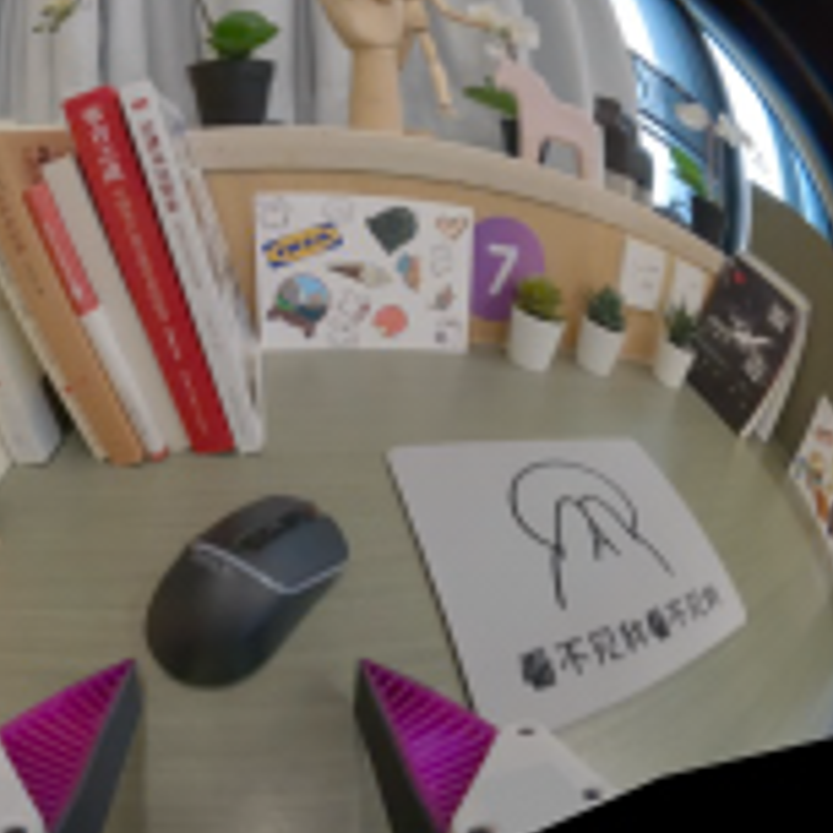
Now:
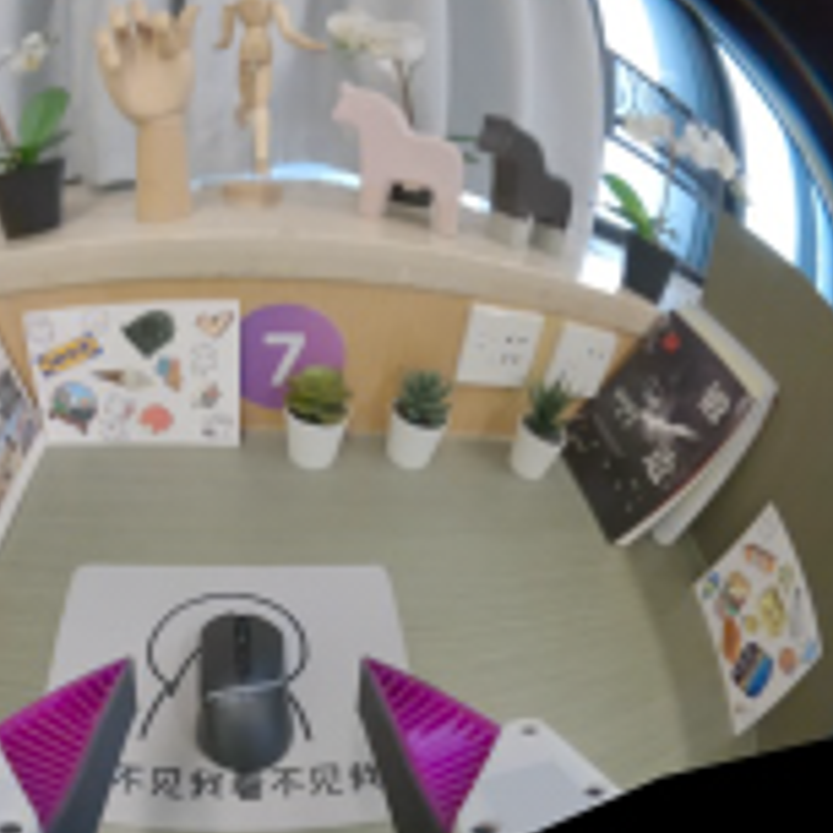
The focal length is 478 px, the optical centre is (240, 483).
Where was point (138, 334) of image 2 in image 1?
[383, 229]
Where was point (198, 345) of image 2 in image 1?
[437, 246]
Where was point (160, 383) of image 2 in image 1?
[399, 282]
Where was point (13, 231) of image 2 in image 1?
[217, 121]
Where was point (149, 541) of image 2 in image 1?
[445, 424]
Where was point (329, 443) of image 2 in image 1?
[549, 345]
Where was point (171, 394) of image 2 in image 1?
[408, 295]
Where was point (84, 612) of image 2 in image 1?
[423, 491]
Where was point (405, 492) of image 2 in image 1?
[609, 391]
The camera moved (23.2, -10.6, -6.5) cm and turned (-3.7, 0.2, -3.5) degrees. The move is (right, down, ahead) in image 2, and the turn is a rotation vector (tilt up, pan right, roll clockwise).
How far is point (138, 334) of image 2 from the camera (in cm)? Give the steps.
Same point in image 1: (383, 229)
Lens distortion: too large to triangulate
Estimated depth ≈ 41.9 cm
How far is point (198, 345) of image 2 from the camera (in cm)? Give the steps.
Same point in image 1: (437, 246)
Lens distortion: too large to triangulate
Estimated depth ≈ 42.5 cm
